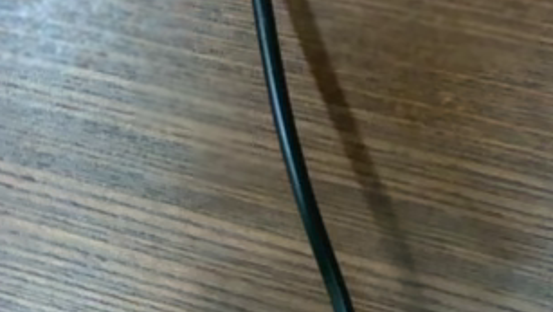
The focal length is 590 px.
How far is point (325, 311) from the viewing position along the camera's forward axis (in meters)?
0.123

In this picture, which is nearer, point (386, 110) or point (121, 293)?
point (386, 110)

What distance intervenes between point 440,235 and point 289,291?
3.4 cm

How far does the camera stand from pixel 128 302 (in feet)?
0.433

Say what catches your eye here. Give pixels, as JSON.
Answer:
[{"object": "cable", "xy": [294, 183]}]

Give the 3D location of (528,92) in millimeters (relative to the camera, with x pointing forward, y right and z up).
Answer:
(105, 46, 12)

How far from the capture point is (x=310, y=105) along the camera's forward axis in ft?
0.371

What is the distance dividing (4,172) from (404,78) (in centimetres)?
8.8

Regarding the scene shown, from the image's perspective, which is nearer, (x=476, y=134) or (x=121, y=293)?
(x=476, y=134)

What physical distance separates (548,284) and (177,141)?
0.080 meters

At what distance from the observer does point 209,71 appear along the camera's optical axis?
0.115 m

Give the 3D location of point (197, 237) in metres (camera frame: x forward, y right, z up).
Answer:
(0.125, -0.017, -0.017)

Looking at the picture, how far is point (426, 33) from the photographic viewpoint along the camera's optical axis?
10.6 centimetres

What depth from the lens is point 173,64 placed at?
116mm

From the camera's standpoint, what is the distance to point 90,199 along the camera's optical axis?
0.418ft

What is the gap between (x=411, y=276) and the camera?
0.118 m

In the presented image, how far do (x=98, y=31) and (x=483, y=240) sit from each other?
3.42 inches
